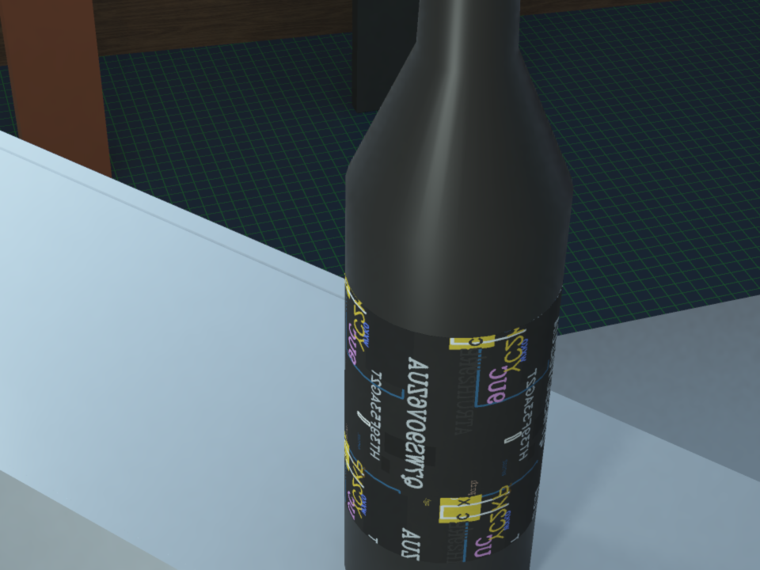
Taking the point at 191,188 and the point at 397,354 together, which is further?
the point at 191,188

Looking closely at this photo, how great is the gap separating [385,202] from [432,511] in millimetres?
129

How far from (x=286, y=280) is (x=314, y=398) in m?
0.09

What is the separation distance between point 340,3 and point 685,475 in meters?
3.21

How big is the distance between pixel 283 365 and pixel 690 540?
0.670 feet

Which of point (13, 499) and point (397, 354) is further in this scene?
point (13, 499)

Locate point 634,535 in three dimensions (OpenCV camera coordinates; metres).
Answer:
(0.106, 0.104, 0.634)

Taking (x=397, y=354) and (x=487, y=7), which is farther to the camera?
(x=397, y=354)

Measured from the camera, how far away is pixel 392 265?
49.0 centimetres

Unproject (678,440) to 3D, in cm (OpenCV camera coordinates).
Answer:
(27.8, 14.5, 142.1)

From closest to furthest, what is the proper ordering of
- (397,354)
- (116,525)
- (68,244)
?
(397,354) < (116,525) < (68,244)

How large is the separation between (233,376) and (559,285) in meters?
0.23

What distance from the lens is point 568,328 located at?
2927 millimetres

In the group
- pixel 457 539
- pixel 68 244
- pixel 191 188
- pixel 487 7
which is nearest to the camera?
pixel 487 7

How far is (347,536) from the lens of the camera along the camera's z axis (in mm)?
598

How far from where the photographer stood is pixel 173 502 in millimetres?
644

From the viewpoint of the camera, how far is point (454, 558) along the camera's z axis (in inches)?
22.30

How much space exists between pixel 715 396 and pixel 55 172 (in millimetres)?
825

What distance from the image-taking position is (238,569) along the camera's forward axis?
0.62m

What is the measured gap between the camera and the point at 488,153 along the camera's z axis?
0.47 meters

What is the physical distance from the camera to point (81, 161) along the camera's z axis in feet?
10.61

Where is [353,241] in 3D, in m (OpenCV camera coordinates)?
(-0.009, -0.014, 0.504)

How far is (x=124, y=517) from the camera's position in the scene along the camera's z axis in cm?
63.7
